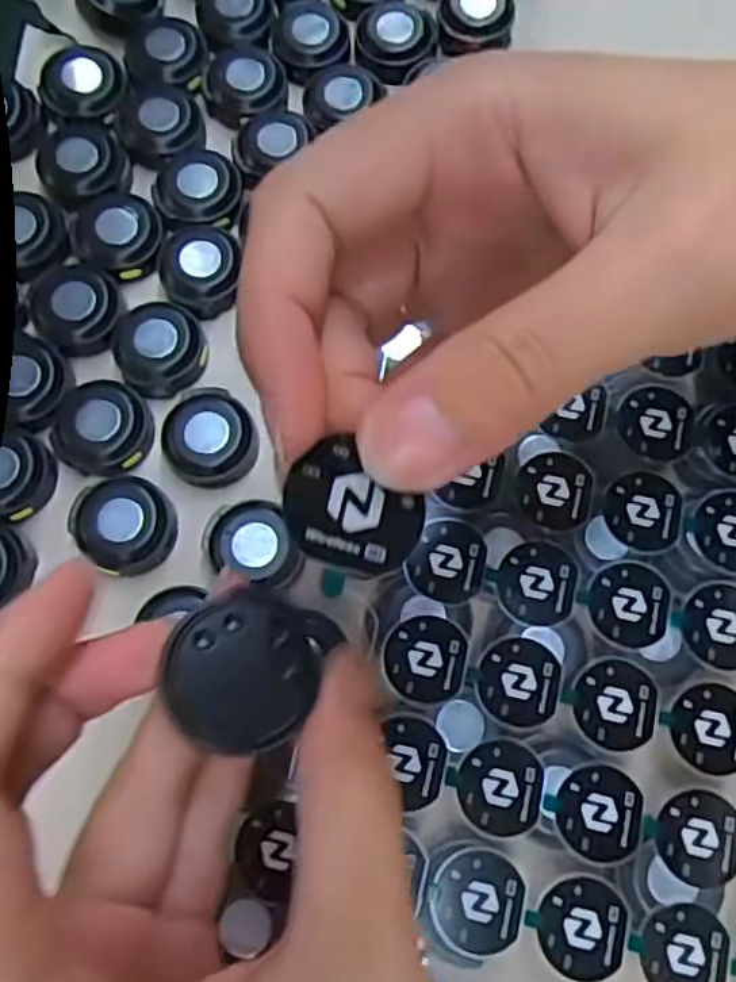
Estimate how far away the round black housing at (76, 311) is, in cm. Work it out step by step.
Opposite edges: (29, 308), (123, 308)
Physical size: about 3.1 cm
Size in pixels = 123 - 29 = 94 px
Focal length: about 770 px
Depth = focal length * physical size / size in pixels = 770 * 3.1 / 94 = 25.4 cm
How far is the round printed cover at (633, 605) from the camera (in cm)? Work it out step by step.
Opposite edges: (628, 562), (628, 648)
Physical size: about 2.5 cm
Size in pixels = 648 - 562 = 86 px
Depth = focal length * physical size / size in pixels = 770 * 2.5 / 86 = 22.4 cm
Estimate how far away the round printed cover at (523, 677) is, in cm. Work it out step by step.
Opposite edges: (518, 637), (518, 729)
Physical size: about 2.6 cm
Size in pixels = 729 - 637 = 92 px
Depth = focal length * physical size / size in pixels = 770 * 2.6 / 92 = 21.8 cm
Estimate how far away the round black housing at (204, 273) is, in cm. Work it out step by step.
Opposite edges: (200, 226), (200, 320)
Physical size: about 3.2 cm
Size in pixels = 320 - 226 = 94 px
Depth = focal length * physical size / size in pixels = 770 * 3.2 / 94 = 26.2 cm
